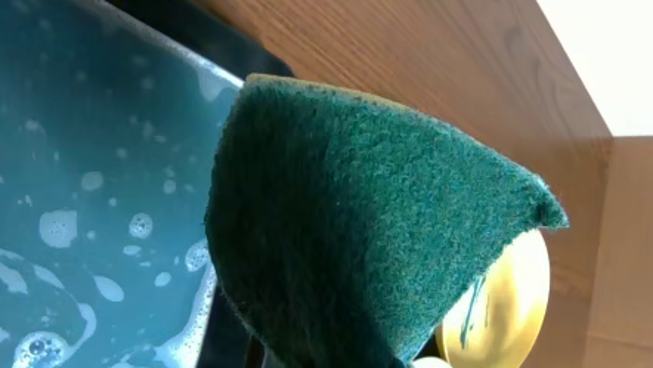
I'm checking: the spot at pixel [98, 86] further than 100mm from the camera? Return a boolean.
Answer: True
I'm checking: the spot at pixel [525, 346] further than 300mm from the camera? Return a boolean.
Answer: True
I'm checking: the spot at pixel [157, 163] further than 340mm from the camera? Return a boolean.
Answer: False
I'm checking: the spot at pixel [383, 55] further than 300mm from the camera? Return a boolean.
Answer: True
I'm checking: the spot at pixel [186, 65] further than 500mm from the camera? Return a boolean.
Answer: False
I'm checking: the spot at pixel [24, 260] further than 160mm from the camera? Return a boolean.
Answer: True
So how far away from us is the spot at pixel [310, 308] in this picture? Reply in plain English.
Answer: 87mm, roughly.
